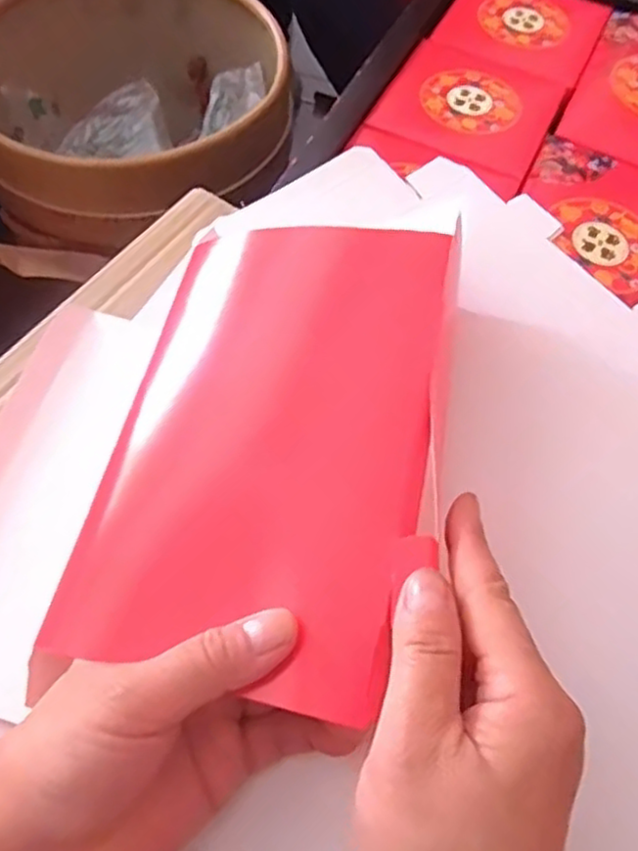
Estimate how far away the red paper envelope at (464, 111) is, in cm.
53.4
